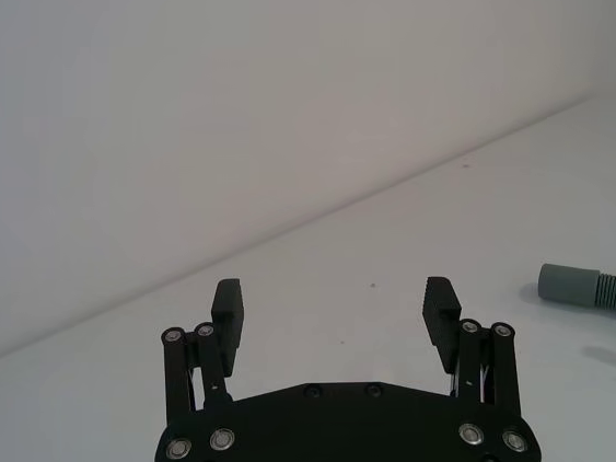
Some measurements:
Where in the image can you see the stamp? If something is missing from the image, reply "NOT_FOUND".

NOT_FOUND

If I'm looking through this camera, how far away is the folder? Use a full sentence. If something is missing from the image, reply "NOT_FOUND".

NOT_FOUND

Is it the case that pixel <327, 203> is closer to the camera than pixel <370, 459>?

No.

